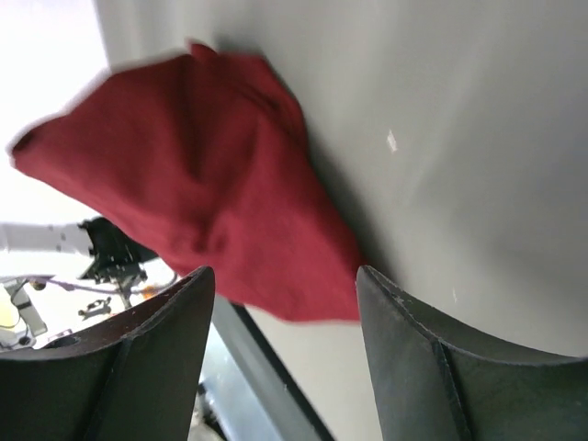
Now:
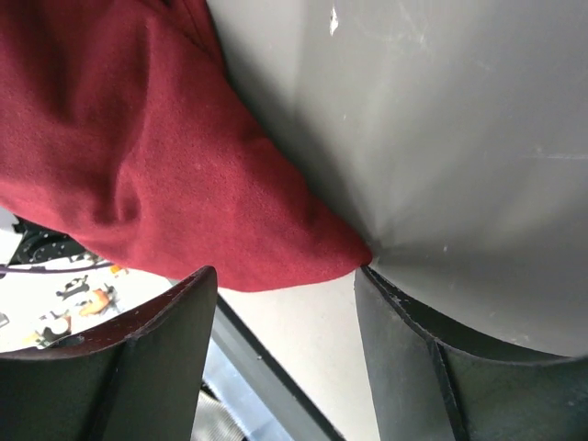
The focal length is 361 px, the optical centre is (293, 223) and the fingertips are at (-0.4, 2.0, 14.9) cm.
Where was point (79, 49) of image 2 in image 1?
[209, 131]
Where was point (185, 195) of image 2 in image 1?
[268, 239]
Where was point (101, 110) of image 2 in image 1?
[218, 173]
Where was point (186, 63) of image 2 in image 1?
[282, 149]
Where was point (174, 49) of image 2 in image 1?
[275, 138]
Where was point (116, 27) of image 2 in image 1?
[238, 119]
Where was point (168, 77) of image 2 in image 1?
[269, 157]
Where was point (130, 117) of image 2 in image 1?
[238, 179]
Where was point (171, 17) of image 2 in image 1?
[276, 118]
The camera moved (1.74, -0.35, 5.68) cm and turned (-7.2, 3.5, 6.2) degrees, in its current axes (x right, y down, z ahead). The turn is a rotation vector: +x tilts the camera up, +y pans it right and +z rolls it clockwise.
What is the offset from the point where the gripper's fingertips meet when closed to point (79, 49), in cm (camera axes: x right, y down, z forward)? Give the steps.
Same point in image 1: (209, 131)
Lens distortion: small
Corrected for the turn = (209, 131) rotated by (7.2, -3.5, -6.2) degrees = (169, 90)
Disparity in x = 169 − 79 = 90 px
Pixels from centre = 169 − 293 = -124 px
Depth = (focal length × move right − pixels from centre × move ahead) / disparity = (361 × 1.74 − (-124) × 5.68) / 90 = (628.14 − (-704.32)) / 90 = 1332.46 / 90 = 14.8 cm
Right of the camera ≈ -8.9 cm
Down from the camera ≈ -7.3 cm
From the fingertips = (right, down, depth) − fingertips = (-8.9, -7.3, 14.8) − (-0.4, 2.0, 14.9) = (-8.5, -9.3, -0.1) cm
Would closing now pinch that exact spot? no
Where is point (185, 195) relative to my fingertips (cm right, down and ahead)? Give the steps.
Same point in image 1: (268, 239)
Lens distortion: small
Corrected for the turn = (268, 239) rotated by (7.2, -3.5, -6.2) degrees = (245, 197)
Disparity in x = 245 − 185 = 60 px
Pixels from centre = 245 − 293 = -48 px
Depth = (focal length × move right − pixels from centre × move ahead) / disparity = (361 × 1.74 − (-48) × 5.68) / 60 = (628.14 − (-272.64)) / 60 = 900.78 / 60 = 15.0 cm
Right of the camera = (x − centre x) × depth / focal length = (185 − 293) × 15.0 / 361 = -4.5 cm
Down from the camera = (y − centre y) × depth / focal length = (195 − 223) × 15.0 / 361 = -1.2 cm
From the fingertips = (right, down, depth) − fingertips = (-4.5, -1.2, 15.0) − (-0.4, 2.0, 14.9) = (-4.1, -3.2, 0.1) cm
Would closing now pinch that exact spot? no
